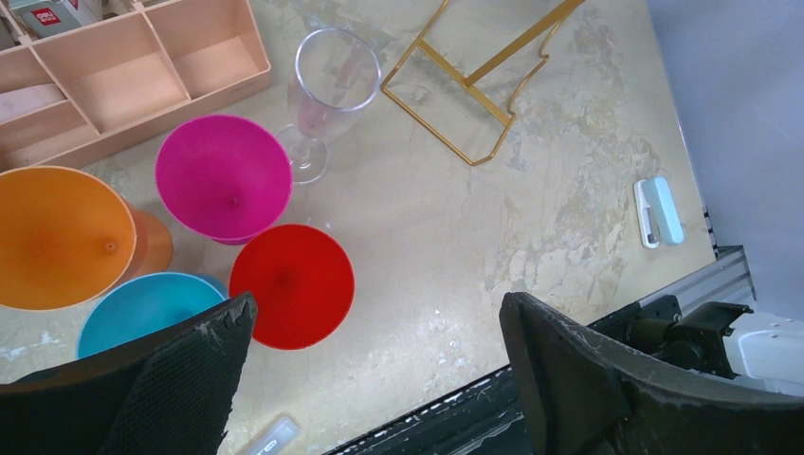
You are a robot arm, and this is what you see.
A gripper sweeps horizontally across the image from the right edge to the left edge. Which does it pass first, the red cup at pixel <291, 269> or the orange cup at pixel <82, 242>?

the red cup

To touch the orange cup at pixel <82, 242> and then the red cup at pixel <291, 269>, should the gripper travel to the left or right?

right

